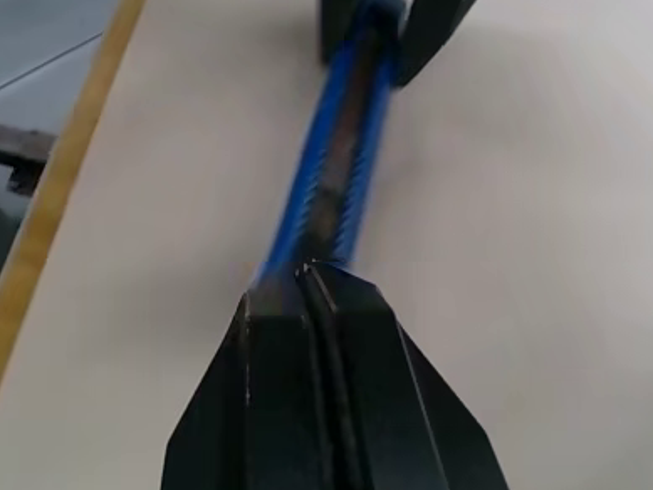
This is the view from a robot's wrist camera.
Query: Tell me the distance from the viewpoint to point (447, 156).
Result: 14.5 centimeters
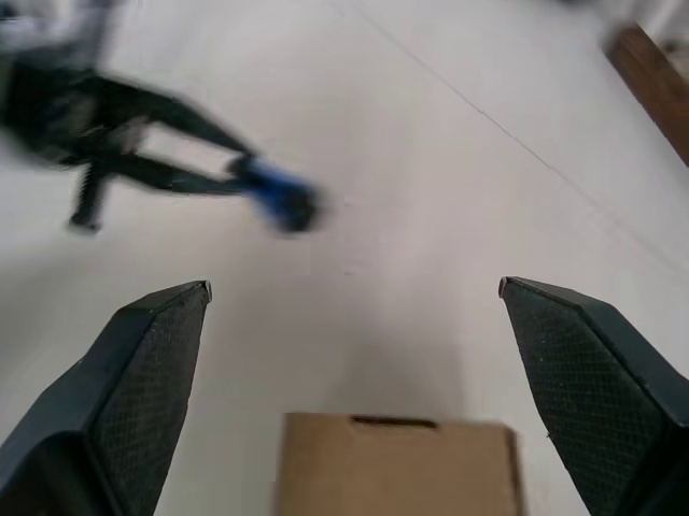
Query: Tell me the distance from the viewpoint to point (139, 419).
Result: 6.5 centimeters
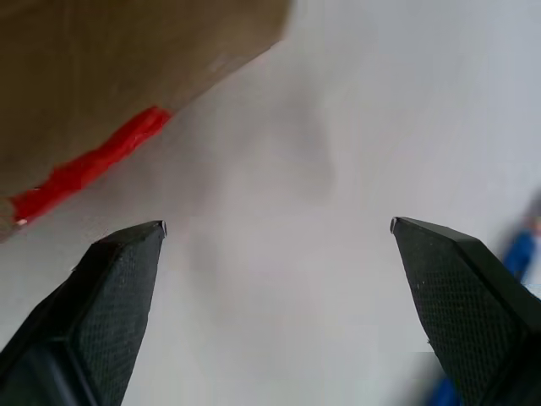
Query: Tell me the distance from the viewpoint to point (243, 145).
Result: 12.7 centimeters
